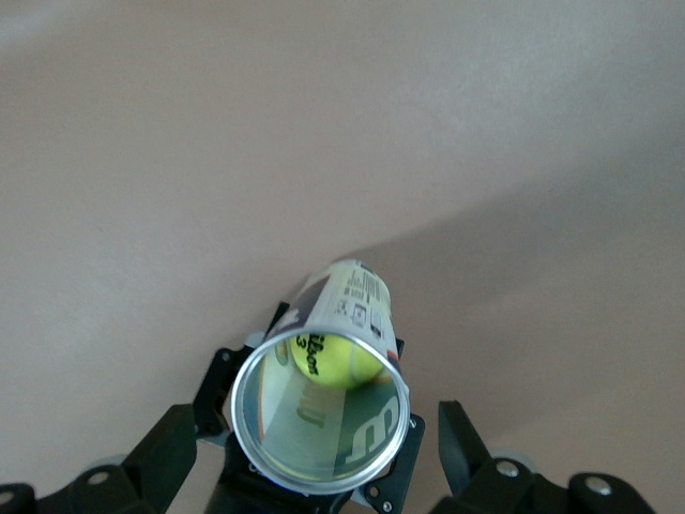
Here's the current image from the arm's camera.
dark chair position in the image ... Can't see any dark chair.
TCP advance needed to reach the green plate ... Can't see any green plate.
